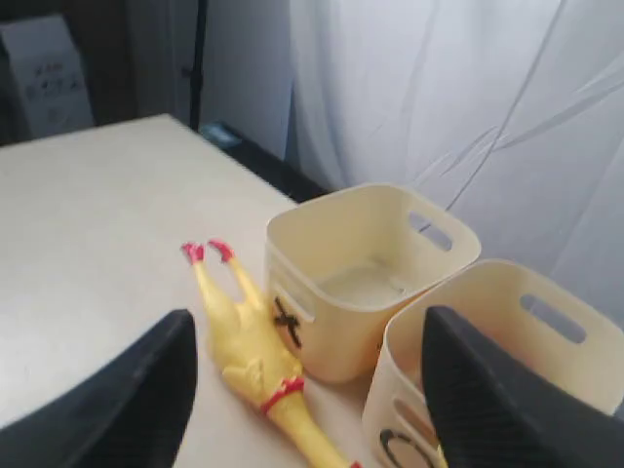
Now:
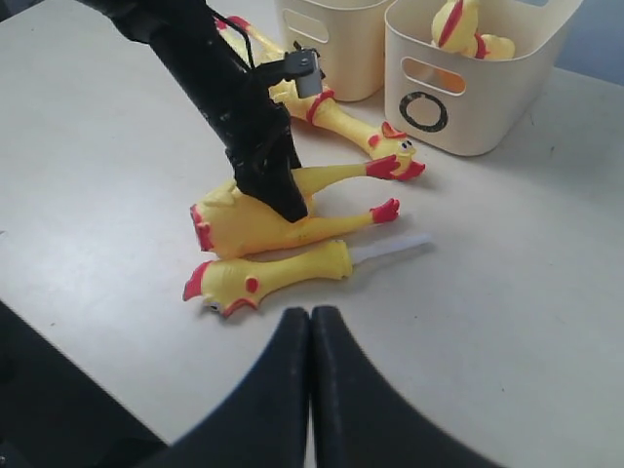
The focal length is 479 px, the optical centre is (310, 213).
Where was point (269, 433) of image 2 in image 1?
on the gripper
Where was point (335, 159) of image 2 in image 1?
out of view
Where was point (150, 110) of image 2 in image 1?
[84, 324]
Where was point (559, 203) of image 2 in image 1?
out of view
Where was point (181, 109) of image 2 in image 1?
[121, 333]
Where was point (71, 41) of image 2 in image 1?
[42, 197]
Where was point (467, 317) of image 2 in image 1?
out of view
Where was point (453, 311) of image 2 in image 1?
out of view
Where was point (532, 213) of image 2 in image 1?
out of view
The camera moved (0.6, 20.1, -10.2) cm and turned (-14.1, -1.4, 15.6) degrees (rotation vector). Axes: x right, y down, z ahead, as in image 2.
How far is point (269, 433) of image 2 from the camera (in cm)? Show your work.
Match in image 1: it moves with the camera, so can't triangulate
Depth ≈ 6.7 cm
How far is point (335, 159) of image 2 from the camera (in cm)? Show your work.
Match in image 1: out of view, so can't triangulate
Depth ≈ 61.2 cm
